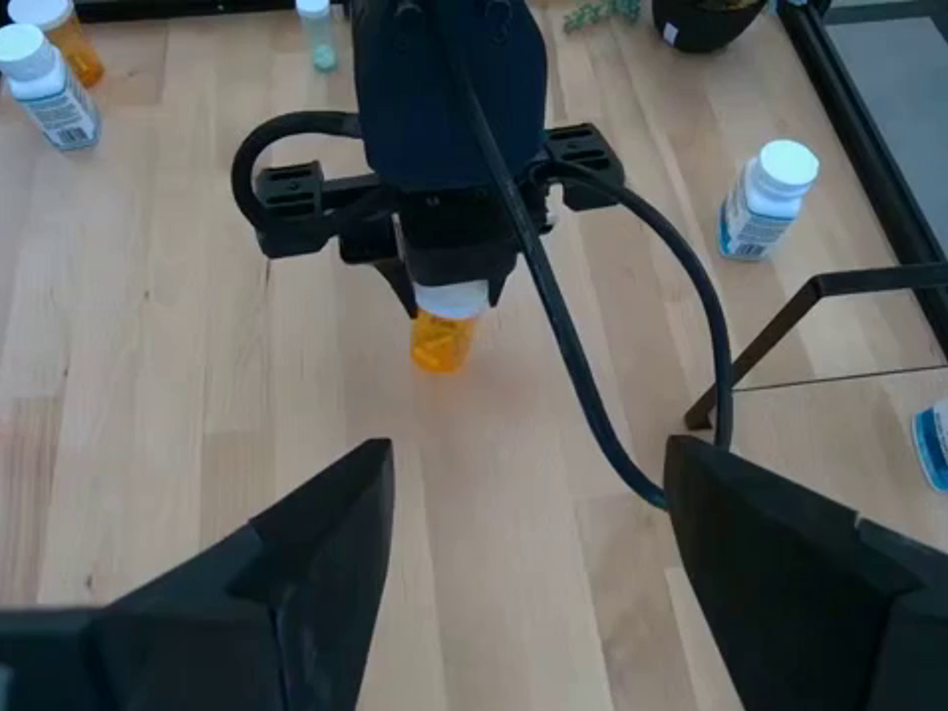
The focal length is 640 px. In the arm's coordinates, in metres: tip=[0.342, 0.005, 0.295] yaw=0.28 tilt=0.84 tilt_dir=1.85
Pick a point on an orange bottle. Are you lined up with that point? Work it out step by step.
Orange bottle: at (442, 340)
Spot straight below the gripper: (488, 620)
Error right in the image ≈ -0.029 m
Error up in the image ≈ 0.155 m
Image right, in the arm's axes = (cos(yaw), sin(yaw)) = (cos(0.28), sin(0.28)) = (0.961, 0.276)
Image up, in the arm's axes = (-sin(yaw), cos(yaw)) = (-0.276, 0.961)
Move = error right * image right + error up * image up = -0.029 * (0.961, 0.276) + 0.155 * (-0.276, 0.961) = (-0.071, 0.141) m
New position = tip + move = (0.342, 0.005) + (-0.071, 0.141) = (0.271, 0.146) m
Length of the move = sqrt((-0.071)^2 + 0.141^2) = 0.158 m
Lined up (within 0.02 m)? 0.158 >= 0.02, so no
